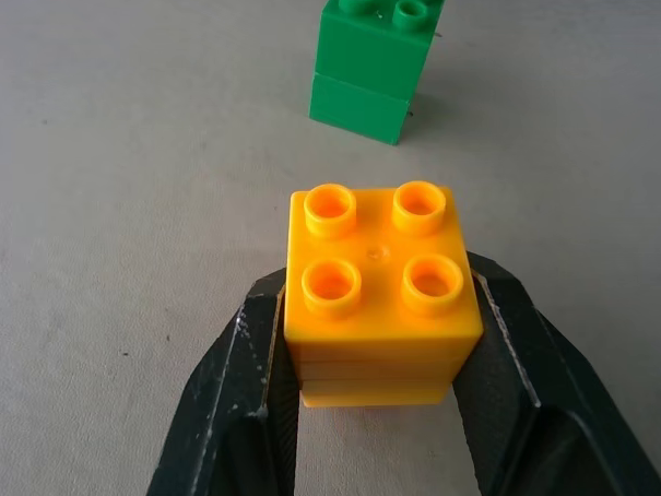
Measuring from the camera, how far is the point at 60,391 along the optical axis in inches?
3.75

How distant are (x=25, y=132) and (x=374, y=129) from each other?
10.9cm

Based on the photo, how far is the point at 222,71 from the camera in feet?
0.50

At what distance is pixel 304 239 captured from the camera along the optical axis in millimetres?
83

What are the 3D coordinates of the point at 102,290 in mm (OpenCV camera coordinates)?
(-58, 11, 109)

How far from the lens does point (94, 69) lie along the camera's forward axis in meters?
0.15

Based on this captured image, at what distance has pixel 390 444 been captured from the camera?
0.282ft

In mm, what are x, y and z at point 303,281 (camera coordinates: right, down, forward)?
(-4, 6, 71)

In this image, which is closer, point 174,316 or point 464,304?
point 464,304

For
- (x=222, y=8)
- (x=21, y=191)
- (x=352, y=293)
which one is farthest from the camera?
(x=222, y=8)

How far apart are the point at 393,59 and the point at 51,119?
107 mm

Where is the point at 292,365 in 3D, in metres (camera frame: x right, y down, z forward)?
(-0.007, 0.022, 0.080)

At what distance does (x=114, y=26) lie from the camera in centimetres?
15.9

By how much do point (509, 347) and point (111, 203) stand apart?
11.0cm

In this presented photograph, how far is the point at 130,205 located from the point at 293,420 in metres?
0.08

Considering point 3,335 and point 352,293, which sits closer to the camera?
point 352,293

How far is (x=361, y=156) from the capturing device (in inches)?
5.50

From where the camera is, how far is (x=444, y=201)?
0.08 m

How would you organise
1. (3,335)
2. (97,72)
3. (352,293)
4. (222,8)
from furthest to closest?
(222,8)
(97,72)
(3,335)
(352,293)

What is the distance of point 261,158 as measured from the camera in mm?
135

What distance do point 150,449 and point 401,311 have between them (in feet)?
0.20

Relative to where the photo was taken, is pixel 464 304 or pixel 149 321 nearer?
pixel 464 304

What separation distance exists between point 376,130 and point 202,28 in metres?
0.08
